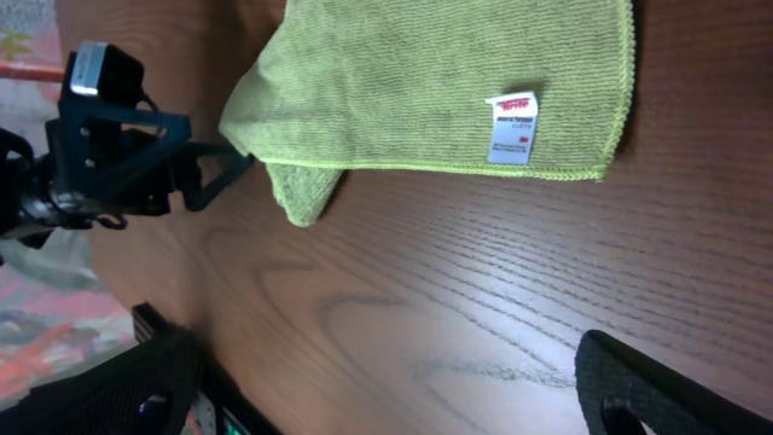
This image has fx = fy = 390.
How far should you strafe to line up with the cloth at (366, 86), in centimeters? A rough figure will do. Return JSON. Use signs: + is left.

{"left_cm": 1}

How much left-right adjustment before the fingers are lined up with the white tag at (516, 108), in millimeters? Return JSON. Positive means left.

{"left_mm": -61}

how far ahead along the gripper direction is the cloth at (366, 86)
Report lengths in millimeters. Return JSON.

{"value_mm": 173}

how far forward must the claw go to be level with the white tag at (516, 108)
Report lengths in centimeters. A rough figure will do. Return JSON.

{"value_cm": 11}

